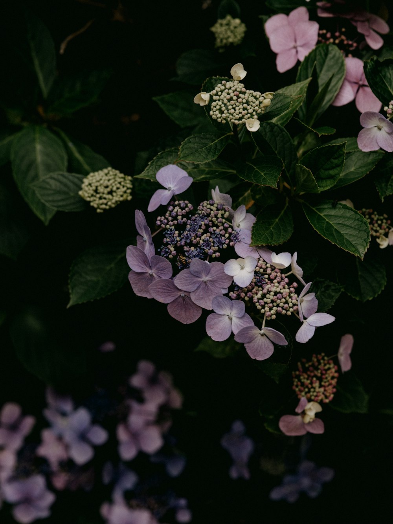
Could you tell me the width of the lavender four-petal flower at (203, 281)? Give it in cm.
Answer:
3.7 centimeters
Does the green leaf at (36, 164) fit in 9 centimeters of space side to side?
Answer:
yes
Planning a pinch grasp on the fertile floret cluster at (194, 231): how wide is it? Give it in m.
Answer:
0.044 meters
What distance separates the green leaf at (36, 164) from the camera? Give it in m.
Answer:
0.555 meters
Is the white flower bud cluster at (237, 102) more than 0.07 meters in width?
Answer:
no
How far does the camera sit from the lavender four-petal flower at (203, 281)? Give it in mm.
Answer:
408 millimeters
